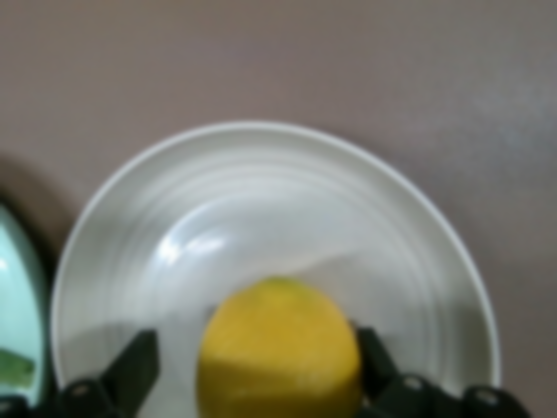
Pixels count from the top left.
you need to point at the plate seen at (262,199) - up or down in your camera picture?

up

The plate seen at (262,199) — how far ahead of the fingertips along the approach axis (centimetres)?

0.5 centimetres

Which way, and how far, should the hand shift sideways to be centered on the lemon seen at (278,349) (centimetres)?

1.0 centimetres right

